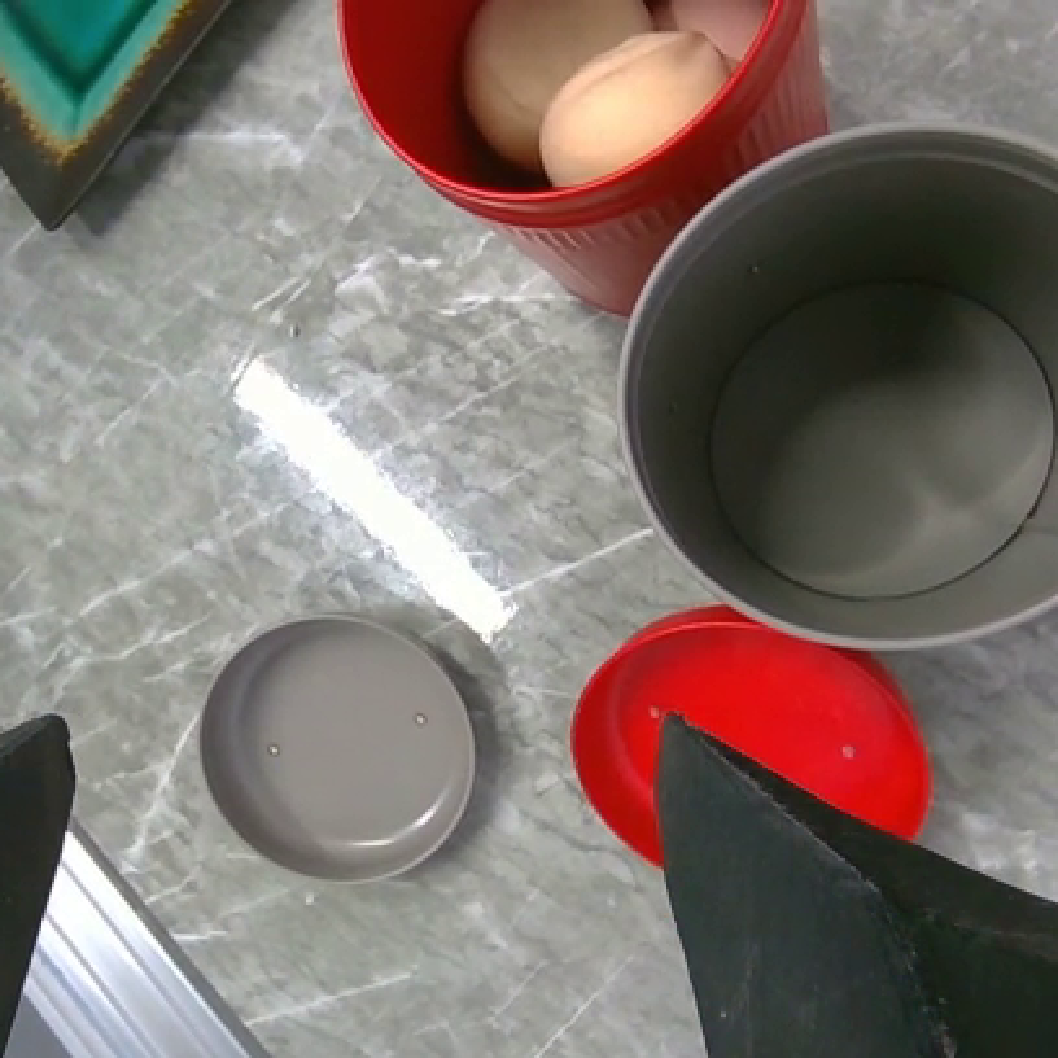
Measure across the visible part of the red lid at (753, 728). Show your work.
Actual size ≈ 10.8 cm
Edge pixels: (574, 748), (909, 711)
Apparent size = √((909 - 574)² + (748 - 711)²) = 337 px
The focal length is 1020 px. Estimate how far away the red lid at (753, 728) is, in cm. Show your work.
Distance from the camera = focal length · actual size / apparent size = 1020 · 10.8 / 337 = 32.7 cm
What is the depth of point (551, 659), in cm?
39.4
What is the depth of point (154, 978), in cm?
49.0
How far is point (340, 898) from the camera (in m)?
0.444
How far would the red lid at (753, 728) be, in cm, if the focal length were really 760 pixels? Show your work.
Distance from the camera = focal length · actual size / apparent size = 760 · 10.8 / 337 = 24.4 cm
